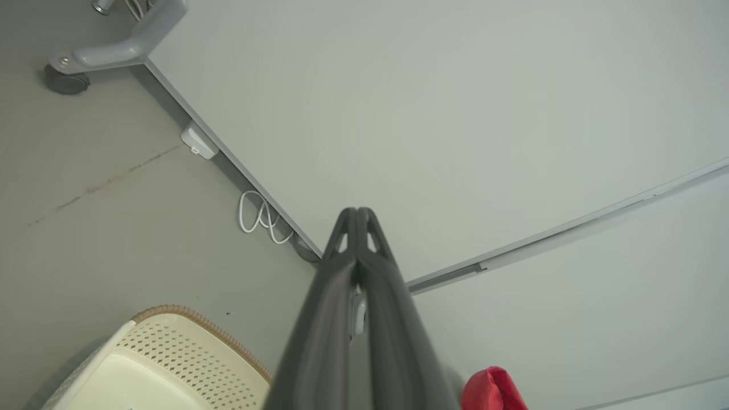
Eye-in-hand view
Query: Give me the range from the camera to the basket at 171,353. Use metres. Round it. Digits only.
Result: 0.43
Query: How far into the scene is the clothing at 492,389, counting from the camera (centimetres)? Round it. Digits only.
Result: 53
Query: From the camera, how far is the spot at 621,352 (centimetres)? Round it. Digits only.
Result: 106
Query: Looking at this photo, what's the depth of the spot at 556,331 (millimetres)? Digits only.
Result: 1022
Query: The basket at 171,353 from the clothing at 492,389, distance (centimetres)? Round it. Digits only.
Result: 58
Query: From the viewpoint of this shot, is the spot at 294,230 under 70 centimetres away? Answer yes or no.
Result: no
